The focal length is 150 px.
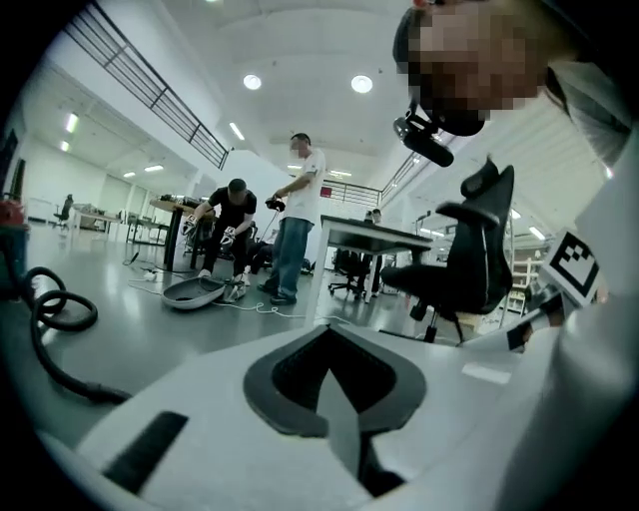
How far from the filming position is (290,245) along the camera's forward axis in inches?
50.40

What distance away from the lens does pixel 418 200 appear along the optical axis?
340.7cm

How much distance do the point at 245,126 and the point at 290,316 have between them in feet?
24.147

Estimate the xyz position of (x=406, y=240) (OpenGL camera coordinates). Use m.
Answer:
(0.559, 0.083, -0.925)

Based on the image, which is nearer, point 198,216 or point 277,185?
point 198,216

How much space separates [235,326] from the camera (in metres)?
0.745

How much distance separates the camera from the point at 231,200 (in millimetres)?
1248

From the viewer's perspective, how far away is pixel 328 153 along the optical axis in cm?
672.1

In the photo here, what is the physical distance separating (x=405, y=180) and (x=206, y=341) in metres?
4.220

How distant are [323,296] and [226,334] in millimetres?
1329

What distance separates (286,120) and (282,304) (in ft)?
23.459

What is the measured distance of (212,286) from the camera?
0.990m

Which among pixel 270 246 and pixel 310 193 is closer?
pixel 310 193

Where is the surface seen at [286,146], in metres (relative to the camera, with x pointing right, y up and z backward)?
(-1.865, 5.436, -6.657)

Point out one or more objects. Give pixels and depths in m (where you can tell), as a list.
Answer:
- black office chair [469, 260]
- hose coil [55, 310]
- desk [369, 235]: 0.939 m

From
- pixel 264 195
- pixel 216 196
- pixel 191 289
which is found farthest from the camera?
pixel 264 195

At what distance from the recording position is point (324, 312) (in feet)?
4.269

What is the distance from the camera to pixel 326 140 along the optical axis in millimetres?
5904
